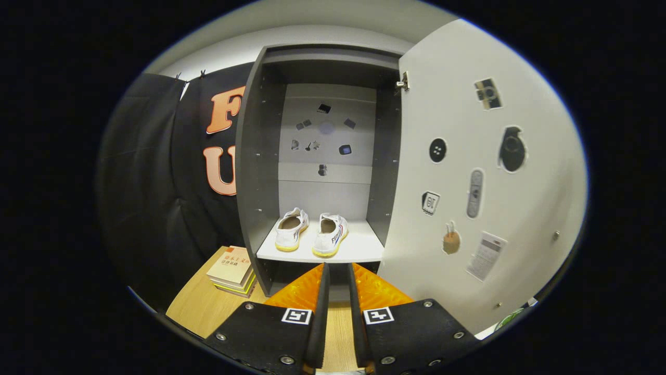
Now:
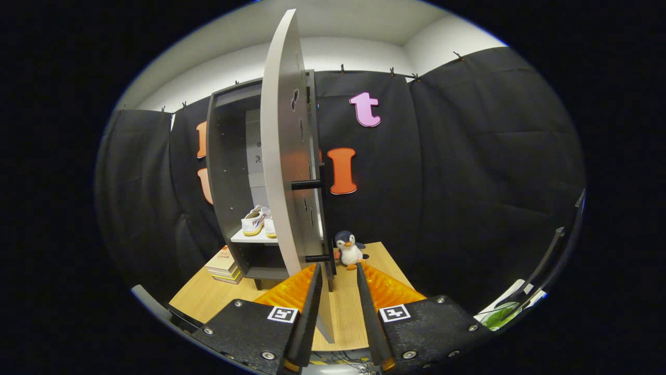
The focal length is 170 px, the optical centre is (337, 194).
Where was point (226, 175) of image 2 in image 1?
[258, 160]
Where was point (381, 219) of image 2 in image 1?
hidden
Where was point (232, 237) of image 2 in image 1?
[260, 250]
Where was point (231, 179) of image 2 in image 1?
[263, 167]
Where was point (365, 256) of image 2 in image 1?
hidden
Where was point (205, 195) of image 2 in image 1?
[209, 179]
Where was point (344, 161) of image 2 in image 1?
hidden
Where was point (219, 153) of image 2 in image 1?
[254, 128]
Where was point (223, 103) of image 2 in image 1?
[277, 60]
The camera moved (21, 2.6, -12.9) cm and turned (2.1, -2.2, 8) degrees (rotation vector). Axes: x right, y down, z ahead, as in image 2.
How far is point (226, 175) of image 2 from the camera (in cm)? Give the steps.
Same point in image 1: (258, 160)
Lens distortion: too large to triangulate
Depth ~ 51.6 cm
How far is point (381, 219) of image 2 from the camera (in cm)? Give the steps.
Same point in image 1: hidden, so can't triangulate
Depth ~ 100.9 cm
